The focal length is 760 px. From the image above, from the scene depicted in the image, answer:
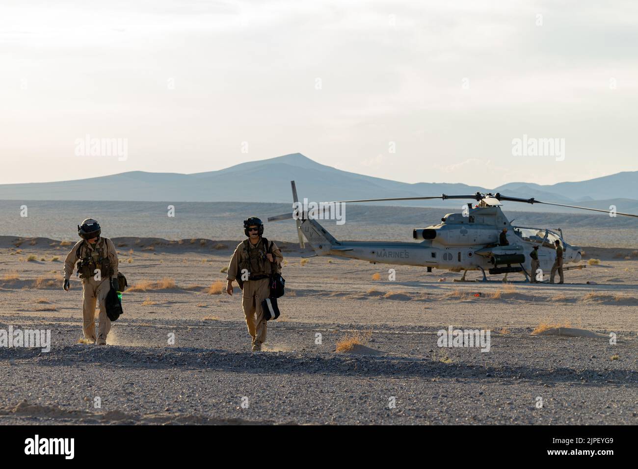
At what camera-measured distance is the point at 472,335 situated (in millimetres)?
12258

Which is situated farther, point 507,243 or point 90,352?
point 507,243

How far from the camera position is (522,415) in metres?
6.48

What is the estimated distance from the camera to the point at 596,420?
6254 millimetres

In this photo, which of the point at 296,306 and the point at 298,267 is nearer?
the point at 296,306

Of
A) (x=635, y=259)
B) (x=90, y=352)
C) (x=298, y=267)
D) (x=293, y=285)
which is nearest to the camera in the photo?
(x=90, y=352)

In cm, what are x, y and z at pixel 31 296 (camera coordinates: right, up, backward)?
(-808, -174, -2145)

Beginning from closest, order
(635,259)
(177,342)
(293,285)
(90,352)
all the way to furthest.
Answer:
(90,352)
(177,342)
(293,285)
(635,259)

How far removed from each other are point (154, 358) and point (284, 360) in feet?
5.16

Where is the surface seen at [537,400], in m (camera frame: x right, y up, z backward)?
(2.00, -1.52, -7.00)

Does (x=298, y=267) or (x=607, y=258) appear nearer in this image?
(x=298, y=267)

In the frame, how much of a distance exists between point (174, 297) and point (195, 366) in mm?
13150

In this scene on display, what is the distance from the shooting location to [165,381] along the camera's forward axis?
25.7ft

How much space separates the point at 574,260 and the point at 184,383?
22.4m

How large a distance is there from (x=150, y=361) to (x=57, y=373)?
1123 mm

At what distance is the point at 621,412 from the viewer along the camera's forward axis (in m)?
6.60

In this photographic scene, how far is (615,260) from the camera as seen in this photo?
4450 cm

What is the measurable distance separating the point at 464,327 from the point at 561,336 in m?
2.07

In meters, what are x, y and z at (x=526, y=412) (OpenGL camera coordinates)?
(1.79, -1.54, -6.59)

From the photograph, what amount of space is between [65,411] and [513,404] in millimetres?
3925

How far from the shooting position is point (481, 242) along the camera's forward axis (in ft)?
84.2

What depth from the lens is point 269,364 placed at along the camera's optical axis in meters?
8.91
